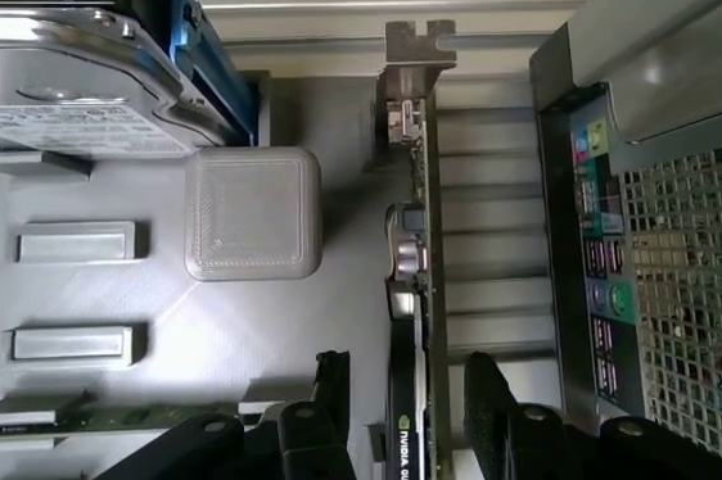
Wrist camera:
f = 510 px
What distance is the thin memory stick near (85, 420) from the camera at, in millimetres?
215 millimetres

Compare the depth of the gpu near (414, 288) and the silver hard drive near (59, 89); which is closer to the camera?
The silver hard drive

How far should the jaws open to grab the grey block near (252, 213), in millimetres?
29 millimetres

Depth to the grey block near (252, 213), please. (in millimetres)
106 millimetres

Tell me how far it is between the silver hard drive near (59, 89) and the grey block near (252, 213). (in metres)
0.073 metres

